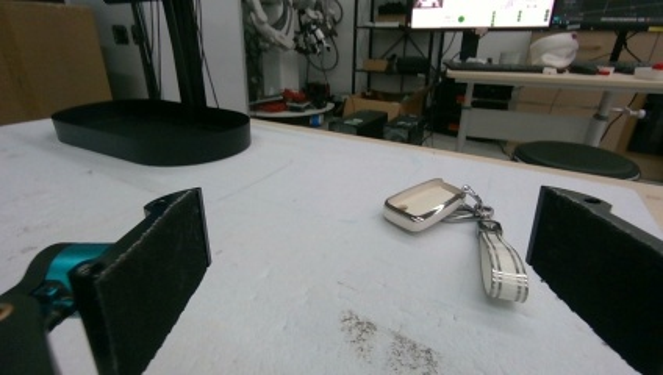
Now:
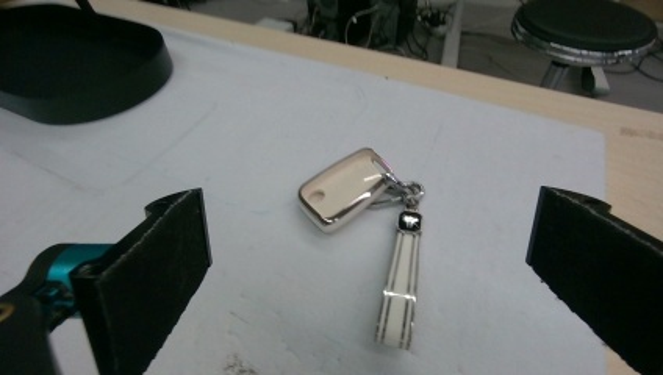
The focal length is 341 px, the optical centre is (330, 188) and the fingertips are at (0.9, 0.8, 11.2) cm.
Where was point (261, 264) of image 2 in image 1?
[359, 252]
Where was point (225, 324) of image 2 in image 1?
[335, 290]
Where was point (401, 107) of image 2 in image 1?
[452, 168]
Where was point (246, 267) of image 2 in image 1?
[344, 254]
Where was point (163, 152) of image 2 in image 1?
[251, 184]
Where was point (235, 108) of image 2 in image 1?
[310, 163]
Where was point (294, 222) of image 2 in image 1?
[381, 228]
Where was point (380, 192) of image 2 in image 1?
[456, 207]
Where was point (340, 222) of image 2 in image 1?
[426, 223]
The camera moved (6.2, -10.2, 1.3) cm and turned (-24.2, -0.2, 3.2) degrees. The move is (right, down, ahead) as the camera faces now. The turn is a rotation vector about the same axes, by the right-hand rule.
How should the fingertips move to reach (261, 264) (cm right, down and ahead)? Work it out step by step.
Same point in image 1: (359, 252)
Lens distortion: small
Corrected for the turn = (359, 252) rotated by (24.2, 0.2, -3.2) degrees = (360, 104)
Disparity in y = 104 − 264 = -160 px
Pixels from centre = 104 − 188 = -84 px
Depth = (focal length × move down − pixels from centre × move ahead) / disparity = (341 × (-10.2) − (-84) × 1.3) / (-160) = (-3478.2 − (-109.2)) / (-160) = -3369 / (-160) = 21.1 cm
Right of the camera = (x − centre x) × depth / focal length = (261 − 330) × 21.1 / 341 = -4.3 cm
Down from the camera = (y − centre y) × depth / focal length = (264 − 188) × 21.1 / 341 = 4.7 cm
From the fingertips = (right, down, depth) − fingertips = (-4.3, 4.7, 21.1) − (0.9, 0.8, 11.2) = (-5.2, 3.9, 9.9) cm
Between the fingers? no
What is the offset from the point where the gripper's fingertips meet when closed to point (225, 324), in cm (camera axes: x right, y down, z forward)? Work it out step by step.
Same point in image 1: (335, 290)
Lens distortion: small
Corrected for the turn = (335, 290) rotated by (24.2, 0.2, -3.2) degrees = (338, 142)
Disparity in y = 142 − 324 = -182 px
Pixels from centre = 142 − 188 = -46 px
Depth = (focal length × move down − pixels from centre × move ahead) / disparity = (341 × (-10.2) − (-46) × 1.3) / (-182) = (-3478.2 − (-59.8)) / (-182) = -3418.4 / (-182) = 18.8 cm
Right of the camera = (x − centre x) × depth / focal length = (225 − 330) × 18.8 / 341 = -5.8 cm
Down from the camera = (y − centre y) × depth / focal length = (324 − 188) × 18.8 / 341 = 7.5 cm
From the fingertips = (right, down, depth) − fingertips = (-5.8, 7.5, 18.8) − (0.9, 0.8, 11.2) = (-6.7, 6.7, 7.6) cm
Between the fingers? no
